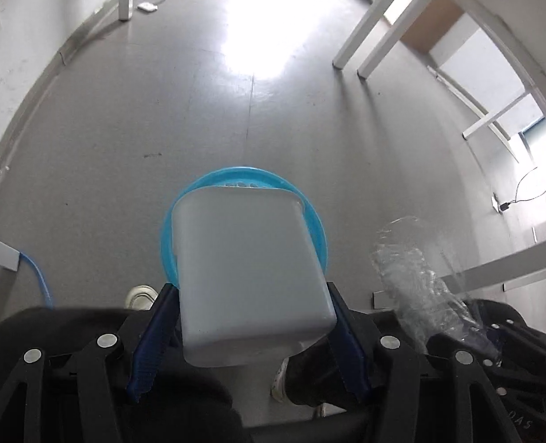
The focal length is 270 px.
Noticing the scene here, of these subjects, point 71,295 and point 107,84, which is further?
point 107,84

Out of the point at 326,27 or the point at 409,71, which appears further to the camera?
the point at 409,71

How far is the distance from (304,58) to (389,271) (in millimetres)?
1211

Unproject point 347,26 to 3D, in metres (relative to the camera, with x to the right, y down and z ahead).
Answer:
(0.551, -1.349, 1.498)

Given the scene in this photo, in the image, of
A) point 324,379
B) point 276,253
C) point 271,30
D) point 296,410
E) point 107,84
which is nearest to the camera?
point 276,253

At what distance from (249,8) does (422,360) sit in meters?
1.618

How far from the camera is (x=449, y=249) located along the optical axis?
3.376 feet

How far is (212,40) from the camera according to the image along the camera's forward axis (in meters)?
0.926

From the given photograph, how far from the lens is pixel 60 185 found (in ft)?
1.764

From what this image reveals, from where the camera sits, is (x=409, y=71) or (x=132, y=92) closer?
(x=132, y=92)

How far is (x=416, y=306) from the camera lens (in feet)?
0.552

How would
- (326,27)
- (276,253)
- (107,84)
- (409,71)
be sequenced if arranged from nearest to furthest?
(276,253) < (107,84) < (326,27) < (409,71)

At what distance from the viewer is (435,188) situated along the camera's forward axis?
113.7cm

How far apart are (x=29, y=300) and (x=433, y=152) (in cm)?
175.1

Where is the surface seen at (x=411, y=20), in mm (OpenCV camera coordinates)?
(641, -881, 843)

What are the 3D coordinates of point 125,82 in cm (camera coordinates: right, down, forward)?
(-46.9, -45.9, 71.1)

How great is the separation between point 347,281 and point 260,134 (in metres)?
0.516

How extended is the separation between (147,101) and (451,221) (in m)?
1.352

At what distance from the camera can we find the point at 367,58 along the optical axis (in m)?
1.134

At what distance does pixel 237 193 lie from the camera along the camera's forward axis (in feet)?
0.376

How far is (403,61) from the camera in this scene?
5.429 feet

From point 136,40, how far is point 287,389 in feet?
4.079

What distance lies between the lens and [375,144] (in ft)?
3.425
